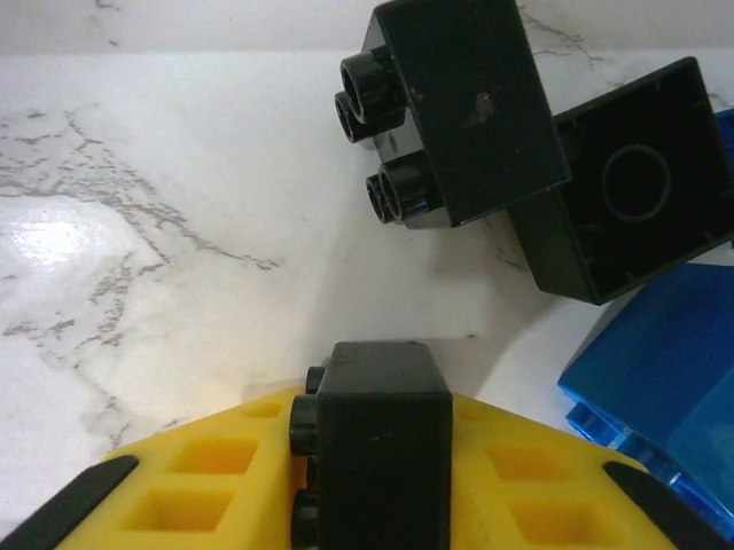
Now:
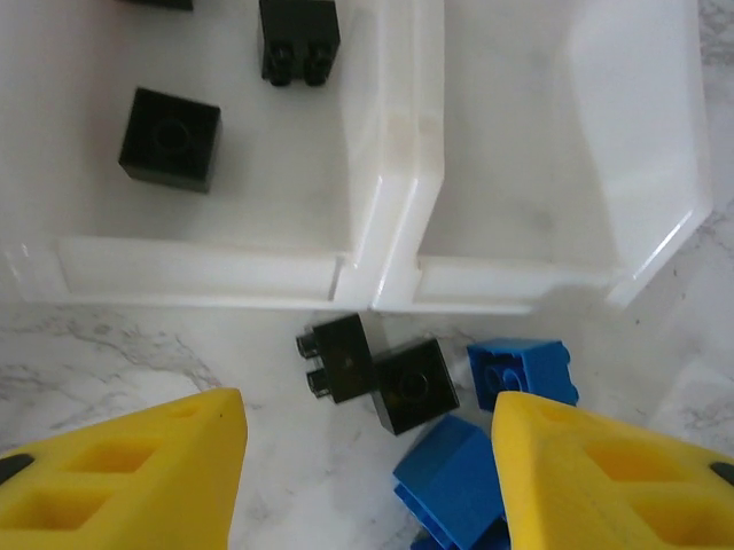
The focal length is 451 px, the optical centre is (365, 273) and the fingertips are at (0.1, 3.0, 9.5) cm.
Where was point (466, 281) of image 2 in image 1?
out of view
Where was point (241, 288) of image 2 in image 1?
out of view
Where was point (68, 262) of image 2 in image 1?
out of view
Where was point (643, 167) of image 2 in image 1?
out of view
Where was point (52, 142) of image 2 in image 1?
out of view
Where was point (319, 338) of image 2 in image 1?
[403, 47]
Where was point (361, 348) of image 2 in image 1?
[519, 70]
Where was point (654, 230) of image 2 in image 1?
out of view
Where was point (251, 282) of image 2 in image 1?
out of view
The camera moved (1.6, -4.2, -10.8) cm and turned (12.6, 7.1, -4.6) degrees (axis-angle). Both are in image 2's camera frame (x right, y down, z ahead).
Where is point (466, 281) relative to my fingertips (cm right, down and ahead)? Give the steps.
Same point in image 1: out of view, so can't triangulate
Depth ≈ 17.9 cm
Right of the camera = (x − centre x) × depth / focal length = (466 − 365) × 17.9 / 451 = 4.0 cm
Down from the camera = (y − centre y) × depth / focal length = (281 − 273) × 17.9 / 451 = 0.3 cm
Offset = (right, down, depth) − fingertips = (4.0, 0.3, 17.9) − (0.1, 3.0, 9.5) = (3.9, -2.7, 8.4) cm
Between the fingers? no
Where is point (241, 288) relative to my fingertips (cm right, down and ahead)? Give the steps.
Same point in image 1: out of view, so can't triangulate
Depth ≈ 16.2 cm
Right of the camera = (x − centre x) × depth / focal length = (241 − 365) × 16.2 / 451 = -4.5 cm
Down from the camera = (y − centre y) × depth / focal length = (288 − 273) × 16.2 / 451 = 0.5 cm
Offset = (right, down, depth) − fingertips = (-4.5, 0.5, 16.2) − (0.1, 3.0, 9.5) = (-4.6, -2.5, 6.7) cm
Between the fingers? no
